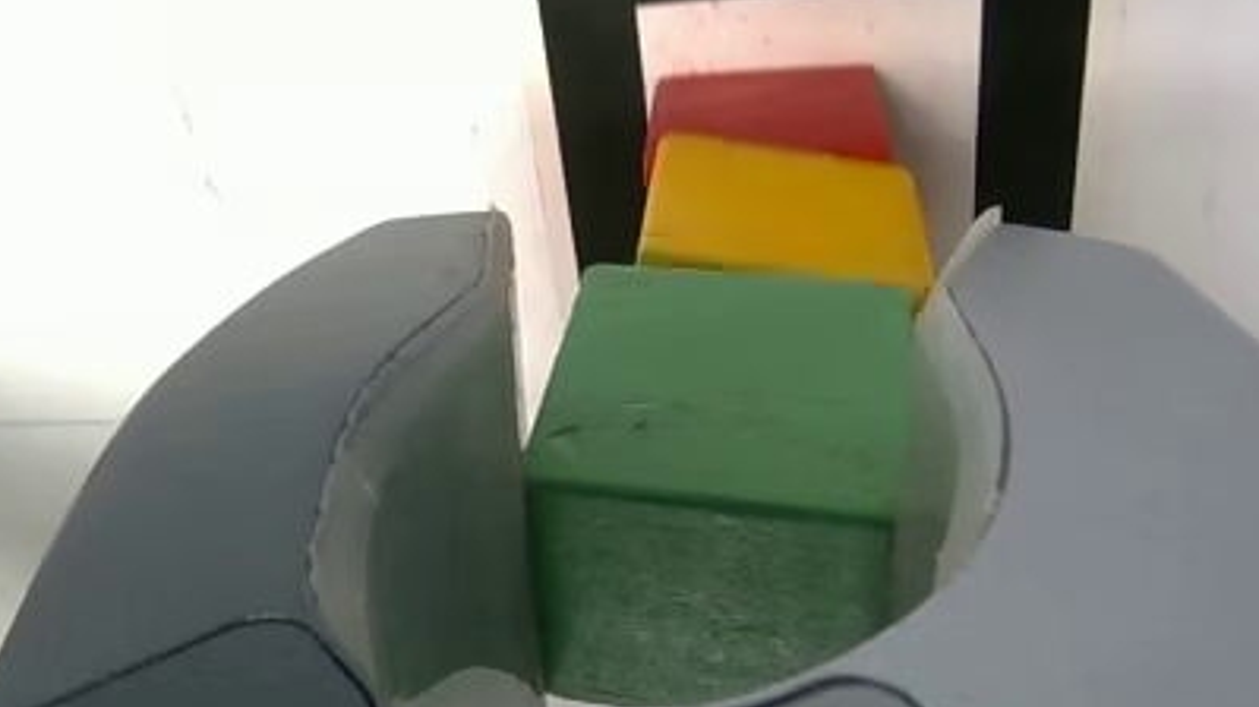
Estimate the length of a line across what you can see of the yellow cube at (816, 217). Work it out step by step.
Physical size ~ 4.0 cm
Endpoints: (649, 197), (921, 231)
Apparent size = sqrt((921 - 649)**2 + (231 - 197)**2) = 274 px
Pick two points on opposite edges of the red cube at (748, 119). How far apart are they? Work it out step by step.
Physical size ~ 4.1 cm
Endpoints: (648, 128), (884, 109)
Apparent size = sqrt((884 - 648)**2 + (128 - 109)**2) = 237 px
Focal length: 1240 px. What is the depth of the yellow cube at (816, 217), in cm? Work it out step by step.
Depth = focal length * physical size / apparent size = 1240 * 4.0 / 274 = 18.1 cm
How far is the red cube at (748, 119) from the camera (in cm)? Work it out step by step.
Depth = focal length * physical size / apparent size = 1240 * 4.1 / 237 = 21.5 cm
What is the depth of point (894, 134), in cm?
23.3
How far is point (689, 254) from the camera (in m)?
0.173
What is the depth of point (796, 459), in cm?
12.1
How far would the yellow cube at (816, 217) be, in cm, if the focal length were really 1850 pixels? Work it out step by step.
Depth = focal length * physical size / apparent size = 1850 * 4.0 / 274 = 27.0 cm
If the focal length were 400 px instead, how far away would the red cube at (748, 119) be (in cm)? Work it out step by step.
Depth = focal length * physical size / apparent size = 400 * 4.1 / 237 = 6.9 cm
